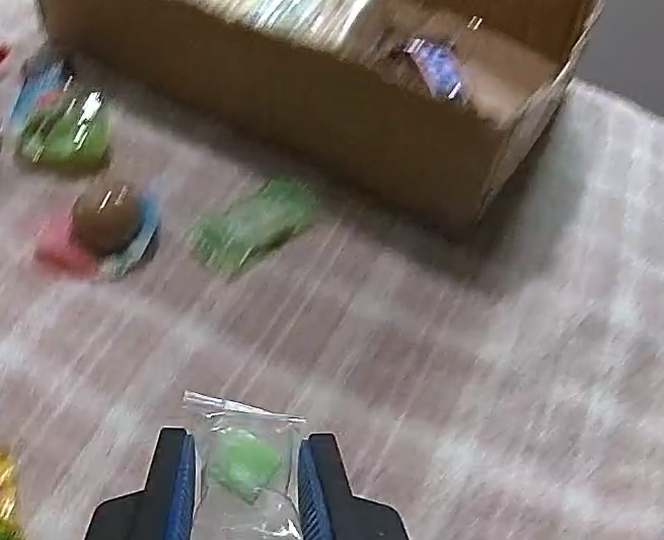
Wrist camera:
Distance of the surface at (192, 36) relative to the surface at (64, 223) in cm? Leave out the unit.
9.2
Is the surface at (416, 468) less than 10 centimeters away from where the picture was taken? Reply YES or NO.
NO
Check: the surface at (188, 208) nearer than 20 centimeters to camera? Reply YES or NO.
NO
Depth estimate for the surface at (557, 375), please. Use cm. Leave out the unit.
21.3
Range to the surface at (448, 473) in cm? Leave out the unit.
18.5
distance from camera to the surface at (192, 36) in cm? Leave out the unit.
23.9
